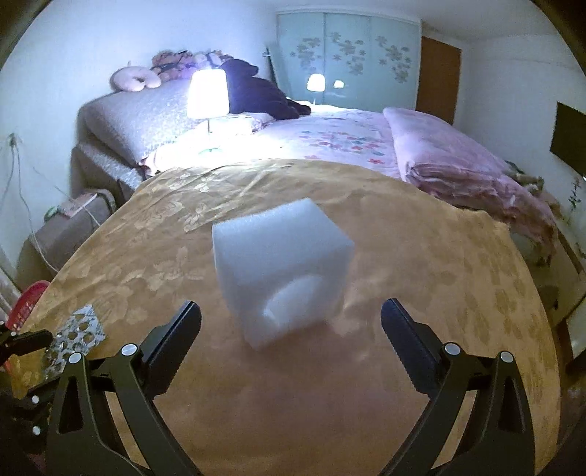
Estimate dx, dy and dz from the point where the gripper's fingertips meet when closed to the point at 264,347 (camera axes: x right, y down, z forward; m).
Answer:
(-0.019, 0.034, 0.008)

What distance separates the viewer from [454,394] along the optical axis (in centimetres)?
4.0

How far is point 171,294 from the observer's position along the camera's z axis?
0.163m

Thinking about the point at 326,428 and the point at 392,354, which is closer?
the point at 326,428

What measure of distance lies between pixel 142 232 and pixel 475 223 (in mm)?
442

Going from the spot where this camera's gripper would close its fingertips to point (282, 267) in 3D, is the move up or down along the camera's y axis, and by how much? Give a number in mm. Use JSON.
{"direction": "up", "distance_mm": 25}

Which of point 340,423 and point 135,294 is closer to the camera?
point 340,423

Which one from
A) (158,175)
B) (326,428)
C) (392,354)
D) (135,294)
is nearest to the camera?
(326,428)

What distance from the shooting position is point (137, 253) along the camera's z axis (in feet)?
0.642

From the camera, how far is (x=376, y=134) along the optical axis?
1089 mm

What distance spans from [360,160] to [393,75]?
297.1cm

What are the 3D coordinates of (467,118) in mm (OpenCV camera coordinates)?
(2861, -1999, 2421)

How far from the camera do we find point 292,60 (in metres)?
2.668

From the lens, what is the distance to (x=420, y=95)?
2.460m

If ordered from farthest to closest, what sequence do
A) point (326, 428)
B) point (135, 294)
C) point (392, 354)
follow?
point (135, 294) → point (392, 354) → point (326, 428)

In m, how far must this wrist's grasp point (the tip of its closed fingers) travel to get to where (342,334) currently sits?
0.047

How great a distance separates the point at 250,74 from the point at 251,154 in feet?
3.127

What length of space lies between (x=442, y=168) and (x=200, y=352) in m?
0.721

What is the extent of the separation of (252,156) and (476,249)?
761mm

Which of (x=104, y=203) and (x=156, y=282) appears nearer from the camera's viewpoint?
(x=156, y=282)

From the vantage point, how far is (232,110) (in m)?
1.276

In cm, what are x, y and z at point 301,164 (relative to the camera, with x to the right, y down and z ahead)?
(1.8, -13.2, 37.3)

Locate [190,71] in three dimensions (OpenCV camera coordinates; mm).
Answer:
(-734, -1230, 1171)

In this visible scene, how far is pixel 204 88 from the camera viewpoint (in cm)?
63.1

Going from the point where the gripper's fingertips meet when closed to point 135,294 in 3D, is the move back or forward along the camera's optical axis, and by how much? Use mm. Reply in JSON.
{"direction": "forward", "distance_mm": 30}

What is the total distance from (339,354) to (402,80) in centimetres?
370.2

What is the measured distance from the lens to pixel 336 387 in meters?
0.116
